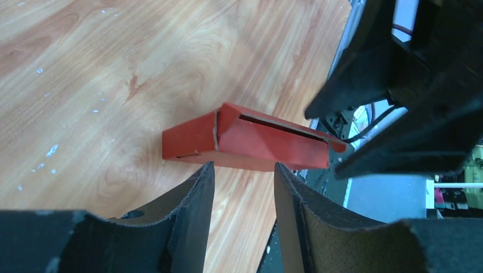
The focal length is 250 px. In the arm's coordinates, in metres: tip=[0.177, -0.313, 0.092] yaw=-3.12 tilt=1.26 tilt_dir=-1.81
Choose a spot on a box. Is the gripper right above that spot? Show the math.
Box: pixel (237, 136)
Going straight down, the gripper lands at: (181, 179)
Offset right in the image ≈ -0.003 m
Offset up in the image ≈ 0.020 m
Image right, in the arm's axes = (cos(yaw), sin(yaw)) = (cos(-3.12), sin(-3.12)) = (-1.000, -0.022)
Image up, in the arm's axes = (-sin(yaw), cos(yaw)) = (0.022, -1.000)
Move = offset right × image right + offset up × image up = -0.003 × (-1.000, -0.022) + 0.020 × (0.022, -1.000) = (0.003, -0.020) m
Target = tip + move = (0.177, -0.313) + (0.003, -0.020) = (0.180, -0.333) m
Length of the move = √(0.003² + (-0.020)²) = 0.02022 m
Lined up (within 0.02 m)? 0.02022 ≥ 0.02, so no
